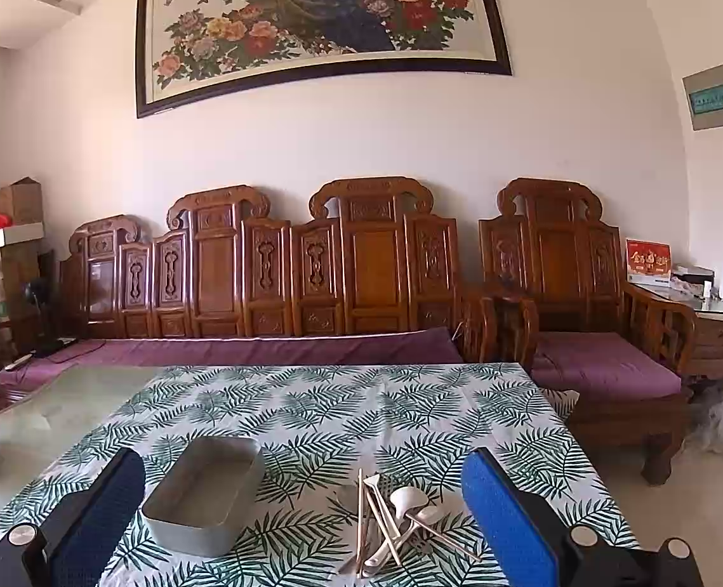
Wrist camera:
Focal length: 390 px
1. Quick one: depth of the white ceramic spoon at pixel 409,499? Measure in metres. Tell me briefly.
The z-distance from the camera to the white ceramic spoon at pixel 409,499 is 0.458 metres.
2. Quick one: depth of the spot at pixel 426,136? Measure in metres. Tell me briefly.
The z-distance from the camera to the spot at pixel 426,136 is 1.599 metres.
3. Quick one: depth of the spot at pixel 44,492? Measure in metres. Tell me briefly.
The z-distance from the camera to the spot at pixel 44,492 is 0.430 metres.
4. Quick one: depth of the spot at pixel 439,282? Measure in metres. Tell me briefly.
The z-distance from the camera to the spot at pixel 439,282 is 1.596 metres.
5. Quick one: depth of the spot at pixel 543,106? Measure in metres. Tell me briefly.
The z-distance from the camera to the spot at pixel 543,106 is 1.518 metres.
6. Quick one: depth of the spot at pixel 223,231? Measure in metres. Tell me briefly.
The z-distance from the camera to the spot at pixel 223,231 is 1.681 metres.
